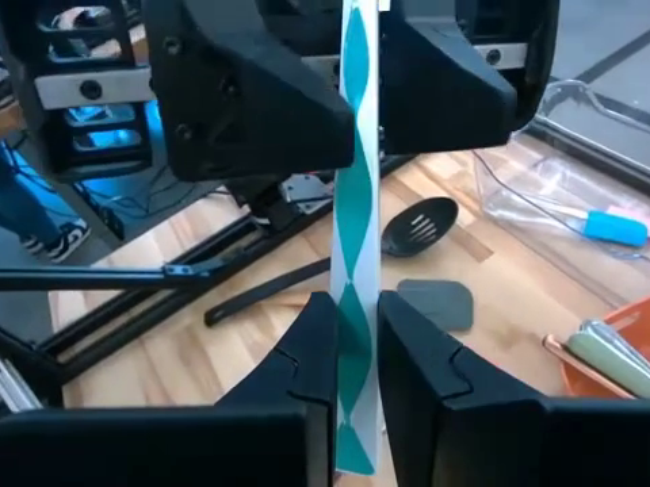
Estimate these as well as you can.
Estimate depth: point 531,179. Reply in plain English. I'd say 58.2cm.
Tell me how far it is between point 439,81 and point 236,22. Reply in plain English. Roughly 5.5cm in a straight line.
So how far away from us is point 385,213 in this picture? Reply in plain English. About 61.3cm.
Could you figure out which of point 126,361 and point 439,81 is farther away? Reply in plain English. Point 126,361 sits farther back.
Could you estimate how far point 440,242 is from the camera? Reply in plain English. Somewhere near 55.9cm.
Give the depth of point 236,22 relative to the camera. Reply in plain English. Point 236,22 sits about 11.5cm away.
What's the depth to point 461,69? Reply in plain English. 10.4cm.
